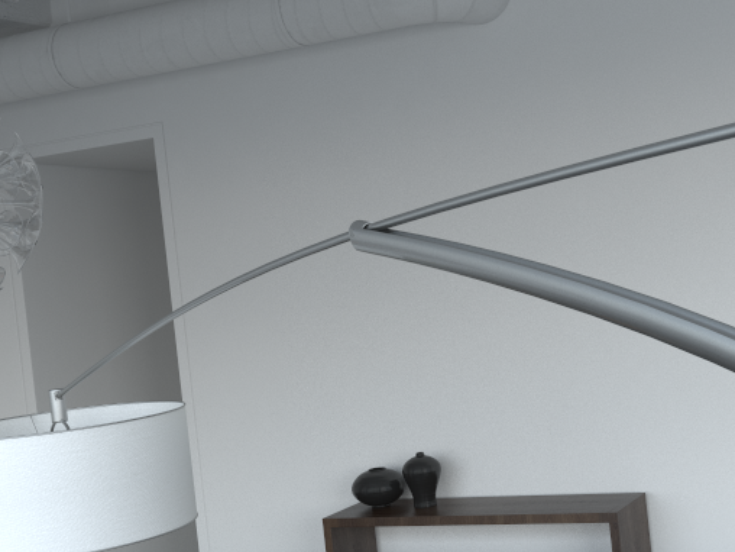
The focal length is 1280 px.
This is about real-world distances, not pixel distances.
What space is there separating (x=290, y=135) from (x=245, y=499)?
1.78 meters

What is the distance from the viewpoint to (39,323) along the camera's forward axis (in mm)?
7084

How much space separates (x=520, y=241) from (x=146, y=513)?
3591 millimetres

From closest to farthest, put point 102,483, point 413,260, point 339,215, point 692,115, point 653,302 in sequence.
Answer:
point 653,302, point 413,260, point 102,483, point 692,115, point 339,215

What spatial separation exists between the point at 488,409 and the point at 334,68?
5.65 feet

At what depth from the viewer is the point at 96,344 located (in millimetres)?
7440

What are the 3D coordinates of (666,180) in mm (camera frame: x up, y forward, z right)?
(398, 5242, 1241)

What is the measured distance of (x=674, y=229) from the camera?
5.24 m

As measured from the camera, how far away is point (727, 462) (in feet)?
17.0

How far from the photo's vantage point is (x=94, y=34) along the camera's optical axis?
20.0 ft

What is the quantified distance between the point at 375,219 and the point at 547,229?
852 mm

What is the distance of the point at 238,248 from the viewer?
20.7ft

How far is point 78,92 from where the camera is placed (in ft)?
22.1

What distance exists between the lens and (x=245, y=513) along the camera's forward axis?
20.9 ft

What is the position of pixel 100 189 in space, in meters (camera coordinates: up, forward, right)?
(0.50, 7.59, -1.52)

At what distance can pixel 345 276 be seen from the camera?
603 cm

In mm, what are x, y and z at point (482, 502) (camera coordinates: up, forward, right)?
(-983, 5568, 501)

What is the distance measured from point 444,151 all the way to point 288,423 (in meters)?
1.53

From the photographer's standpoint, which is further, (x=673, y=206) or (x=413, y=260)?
(x=673, y=206)

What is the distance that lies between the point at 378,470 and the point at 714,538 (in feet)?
4.91

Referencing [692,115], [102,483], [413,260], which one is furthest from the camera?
[692,115]

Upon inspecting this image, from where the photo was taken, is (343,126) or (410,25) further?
(343,126)
